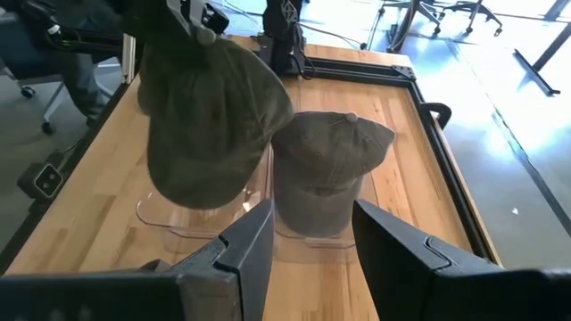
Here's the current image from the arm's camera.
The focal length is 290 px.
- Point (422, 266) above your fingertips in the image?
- no
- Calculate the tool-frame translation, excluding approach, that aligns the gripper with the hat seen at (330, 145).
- 1.8 inches right and 2.7 inches down
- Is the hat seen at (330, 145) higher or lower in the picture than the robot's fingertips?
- higher
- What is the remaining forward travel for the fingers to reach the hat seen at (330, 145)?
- 11.6 inches
